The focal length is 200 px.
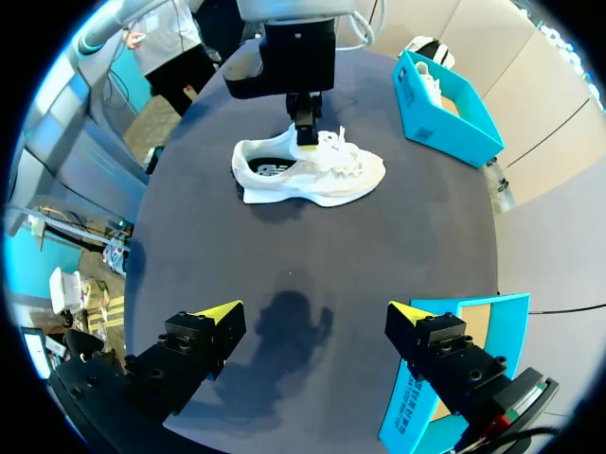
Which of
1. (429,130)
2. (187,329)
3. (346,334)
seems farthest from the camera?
(429,130)

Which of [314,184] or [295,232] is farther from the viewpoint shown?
[295,232]

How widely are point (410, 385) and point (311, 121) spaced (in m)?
0.44

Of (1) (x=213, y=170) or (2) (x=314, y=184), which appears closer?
(2) (x=314, y=184)

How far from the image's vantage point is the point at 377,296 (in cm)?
35.4

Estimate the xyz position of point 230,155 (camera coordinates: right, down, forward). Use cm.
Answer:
(-19.4, -17.4, 39.7)

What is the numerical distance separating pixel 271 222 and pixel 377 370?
364 millimetres

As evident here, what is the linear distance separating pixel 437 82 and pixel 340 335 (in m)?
0.75

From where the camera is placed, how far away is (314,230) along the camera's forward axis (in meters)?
0.37

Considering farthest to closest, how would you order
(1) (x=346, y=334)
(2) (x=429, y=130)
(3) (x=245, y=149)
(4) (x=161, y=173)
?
(2) (x=429, y=130) → (4) (x=161, y=173) → (1) (x=346, y=334) → (3) (x=245, y=149)

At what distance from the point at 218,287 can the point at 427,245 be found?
0.44 meters

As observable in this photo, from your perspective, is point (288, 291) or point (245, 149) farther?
point (288, 291)

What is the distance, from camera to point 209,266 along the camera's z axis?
1.106ft

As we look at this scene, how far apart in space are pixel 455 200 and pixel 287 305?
0.48 m

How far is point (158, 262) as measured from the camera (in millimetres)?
324

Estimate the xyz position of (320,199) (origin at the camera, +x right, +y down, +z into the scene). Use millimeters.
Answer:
(7, -62, 363)

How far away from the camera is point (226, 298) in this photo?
0.33m

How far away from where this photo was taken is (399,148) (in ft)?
1.46

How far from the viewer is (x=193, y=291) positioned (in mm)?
321

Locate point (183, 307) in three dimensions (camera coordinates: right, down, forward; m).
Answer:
(-0.264, 0.149, 0.310)

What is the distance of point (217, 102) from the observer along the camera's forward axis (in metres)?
0.44

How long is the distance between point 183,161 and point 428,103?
595 mm

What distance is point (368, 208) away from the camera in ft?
1.29
